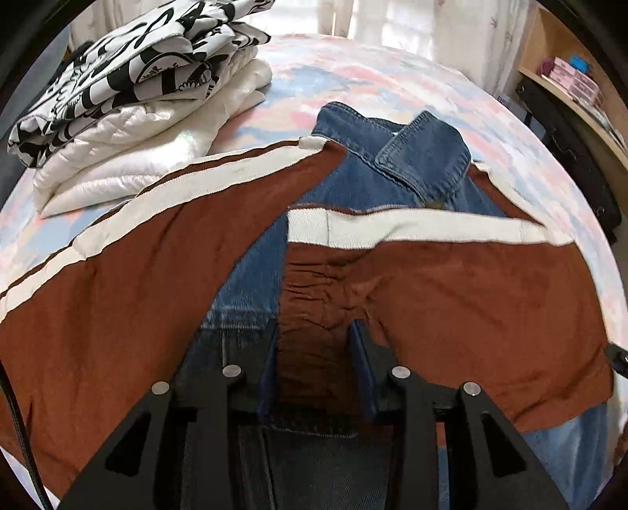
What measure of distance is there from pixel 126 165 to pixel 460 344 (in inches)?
11.29

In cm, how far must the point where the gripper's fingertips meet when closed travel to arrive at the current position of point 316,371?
2.6

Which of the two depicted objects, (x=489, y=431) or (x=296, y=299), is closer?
(x=489, y=431)

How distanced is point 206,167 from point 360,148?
0.436 ft

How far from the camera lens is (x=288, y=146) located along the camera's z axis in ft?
0.646

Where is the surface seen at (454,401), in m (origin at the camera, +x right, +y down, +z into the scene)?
(0.048, 0.046, 0.063)

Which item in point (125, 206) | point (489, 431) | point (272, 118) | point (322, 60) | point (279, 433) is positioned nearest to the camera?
point (489, 431)

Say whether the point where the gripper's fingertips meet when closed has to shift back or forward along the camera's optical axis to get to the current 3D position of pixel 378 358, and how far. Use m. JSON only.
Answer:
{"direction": "back", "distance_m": 0.043}

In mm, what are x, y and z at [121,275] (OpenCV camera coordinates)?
(-123, 6, 119)

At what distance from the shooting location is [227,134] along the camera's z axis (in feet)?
0.754

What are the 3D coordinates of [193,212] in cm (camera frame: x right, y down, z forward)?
(-8.1, -3.6, 14.7)

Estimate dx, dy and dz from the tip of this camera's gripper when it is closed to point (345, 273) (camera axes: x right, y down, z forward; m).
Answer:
(0.019, -0.031, 0.007)

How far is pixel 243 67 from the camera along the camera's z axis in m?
0.208

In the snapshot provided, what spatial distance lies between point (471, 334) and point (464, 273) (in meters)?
0.045

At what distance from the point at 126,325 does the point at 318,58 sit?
2.011ft

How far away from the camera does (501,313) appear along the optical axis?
0.132 m

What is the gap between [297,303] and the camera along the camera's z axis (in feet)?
0.408

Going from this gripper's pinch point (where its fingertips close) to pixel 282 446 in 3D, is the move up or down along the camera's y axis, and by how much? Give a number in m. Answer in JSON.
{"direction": "down", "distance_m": 0.053}

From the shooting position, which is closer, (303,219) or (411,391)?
(411,391)

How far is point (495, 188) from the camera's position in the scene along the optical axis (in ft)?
0.695

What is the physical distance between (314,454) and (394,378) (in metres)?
0.063

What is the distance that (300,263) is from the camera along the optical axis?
0.135m

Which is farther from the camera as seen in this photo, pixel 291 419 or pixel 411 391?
pixel 291 419

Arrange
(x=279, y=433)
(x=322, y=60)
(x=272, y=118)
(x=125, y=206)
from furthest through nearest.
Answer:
(x=322, y=60)
(x=272, y=118)
(x=125, y=206)
(x=279, y=433)

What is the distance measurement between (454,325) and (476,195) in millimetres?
152

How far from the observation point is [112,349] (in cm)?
9.6

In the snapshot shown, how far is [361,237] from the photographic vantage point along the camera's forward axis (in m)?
0.149
